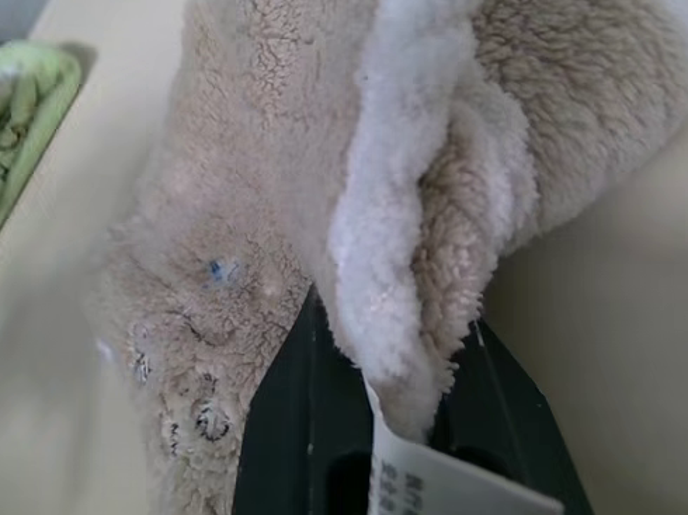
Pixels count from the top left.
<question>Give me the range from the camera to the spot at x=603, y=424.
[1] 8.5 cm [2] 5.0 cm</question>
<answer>1</answer>
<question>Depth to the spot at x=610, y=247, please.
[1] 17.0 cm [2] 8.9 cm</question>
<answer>2</answer>
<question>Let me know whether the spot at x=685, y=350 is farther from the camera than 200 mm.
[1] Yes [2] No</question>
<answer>2</answer>
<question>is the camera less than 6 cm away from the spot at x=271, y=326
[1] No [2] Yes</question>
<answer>1</answer>
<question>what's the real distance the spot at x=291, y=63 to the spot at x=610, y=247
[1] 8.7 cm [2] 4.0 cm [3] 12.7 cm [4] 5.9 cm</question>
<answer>4</answer>
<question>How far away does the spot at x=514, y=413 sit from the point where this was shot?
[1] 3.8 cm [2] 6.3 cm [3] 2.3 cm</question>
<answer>2</answer>
